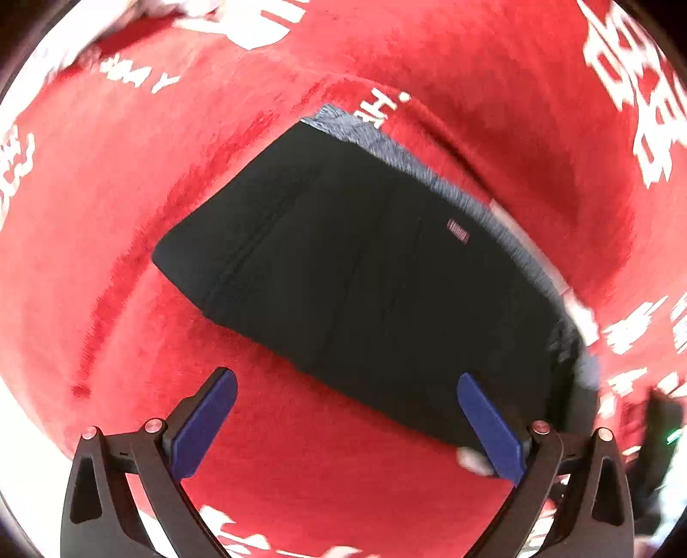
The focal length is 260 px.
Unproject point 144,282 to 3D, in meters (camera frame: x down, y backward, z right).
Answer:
(-0.006, -0.143, -0.135)

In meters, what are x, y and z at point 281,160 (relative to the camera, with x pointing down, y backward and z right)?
(-0.088, -0.160, -0.042)

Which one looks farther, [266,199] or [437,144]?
[437,144]

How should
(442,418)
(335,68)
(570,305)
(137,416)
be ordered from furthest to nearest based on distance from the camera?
(570,305) > (335,68) > (442,418) > (137,416)

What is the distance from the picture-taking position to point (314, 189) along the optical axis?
158mm

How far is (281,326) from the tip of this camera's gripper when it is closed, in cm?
3.7

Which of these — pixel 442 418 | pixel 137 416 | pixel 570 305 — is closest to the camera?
pixel 137 416

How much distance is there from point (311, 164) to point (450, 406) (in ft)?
0.65

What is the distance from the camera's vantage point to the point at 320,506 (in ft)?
0.46

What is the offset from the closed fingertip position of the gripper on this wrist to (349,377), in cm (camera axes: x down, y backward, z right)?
(1.6, -1.7, 0.3)

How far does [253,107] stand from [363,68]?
0.437 feet

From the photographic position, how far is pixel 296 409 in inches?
5.90

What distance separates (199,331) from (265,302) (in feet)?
0.17

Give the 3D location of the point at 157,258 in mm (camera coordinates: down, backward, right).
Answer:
(-17, -112, -97)

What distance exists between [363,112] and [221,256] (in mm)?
213

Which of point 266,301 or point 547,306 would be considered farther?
point 547,306

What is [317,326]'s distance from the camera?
14.5 cm

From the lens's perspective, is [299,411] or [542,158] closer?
[299,411]

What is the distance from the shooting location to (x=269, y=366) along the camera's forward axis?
0.15 meters

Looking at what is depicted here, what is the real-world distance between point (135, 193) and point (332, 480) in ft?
0.81

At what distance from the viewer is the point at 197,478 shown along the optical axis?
121 mm

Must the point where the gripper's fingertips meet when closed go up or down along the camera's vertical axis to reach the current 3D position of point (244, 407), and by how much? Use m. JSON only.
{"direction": "down", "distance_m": 0.035}

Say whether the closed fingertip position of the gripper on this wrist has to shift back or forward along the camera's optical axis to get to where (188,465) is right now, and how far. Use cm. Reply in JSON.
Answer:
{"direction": "back", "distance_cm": 7.1}

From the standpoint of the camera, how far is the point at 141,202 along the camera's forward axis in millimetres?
143

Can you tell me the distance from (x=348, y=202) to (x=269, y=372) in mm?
116

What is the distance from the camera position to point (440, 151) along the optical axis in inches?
9.75

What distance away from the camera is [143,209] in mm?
145
